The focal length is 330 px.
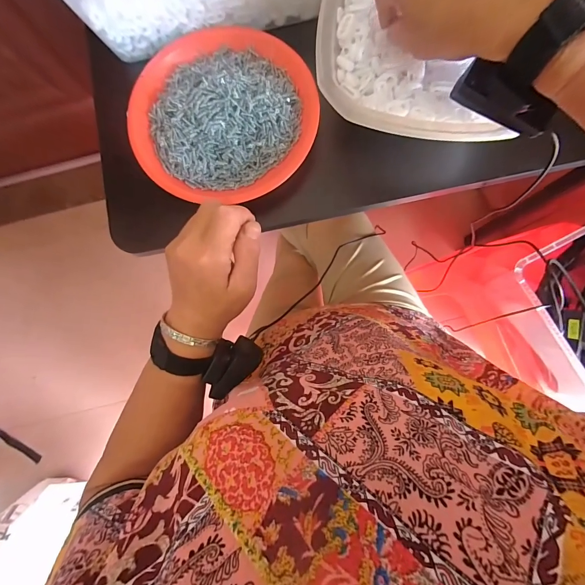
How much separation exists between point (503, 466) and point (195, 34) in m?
0.469

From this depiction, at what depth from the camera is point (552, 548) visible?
0.479 feet

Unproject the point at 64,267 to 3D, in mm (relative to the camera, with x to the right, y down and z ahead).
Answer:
(-934, -102, 1323)

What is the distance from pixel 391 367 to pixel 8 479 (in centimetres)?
155.8

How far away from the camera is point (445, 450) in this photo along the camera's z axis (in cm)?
18.9

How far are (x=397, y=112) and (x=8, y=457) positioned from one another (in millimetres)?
1611

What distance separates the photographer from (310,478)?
197 millimetres

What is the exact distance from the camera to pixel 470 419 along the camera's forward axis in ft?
0.669

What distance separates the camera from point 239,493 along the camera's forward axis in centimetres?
20.0

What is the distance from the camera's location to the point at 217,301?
26.9 cm

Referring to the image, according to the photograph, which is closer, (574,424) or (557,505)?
(557,505)

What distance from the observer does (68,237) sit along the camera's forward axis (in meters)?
1.297

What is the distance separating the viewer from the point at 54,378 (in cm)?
129.7

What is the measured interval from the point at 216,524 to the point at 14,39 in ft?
3.564

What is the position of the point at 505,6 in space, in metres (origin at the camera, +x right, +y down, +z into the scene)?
(0.125, -0.167, 0.190)

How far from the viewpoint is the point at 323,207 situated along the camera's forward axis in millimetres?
401

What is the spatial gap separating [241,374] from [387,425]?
0.480ft

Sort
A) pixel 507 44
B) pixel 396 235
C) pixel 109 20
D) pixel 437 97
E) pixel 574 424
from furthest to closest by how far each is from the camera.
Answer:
pixel 396 235 > pixel 109 20 > pixel 437 97 > pixel 574 424 > pixel 507 44

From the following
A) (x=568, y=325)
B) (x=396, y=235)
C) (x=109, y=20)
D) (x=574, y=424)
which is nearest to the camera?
(x=574, y=424)

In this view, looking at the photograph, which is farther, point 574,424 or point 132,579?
point 574,424

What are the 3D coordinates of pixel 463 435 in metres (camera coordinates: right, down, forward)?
(0.103, 0.086, 0.198)

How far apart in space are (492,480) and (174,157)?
1.186ft

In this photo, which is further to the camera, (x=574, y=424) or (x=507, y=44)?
(x=574, y=424)
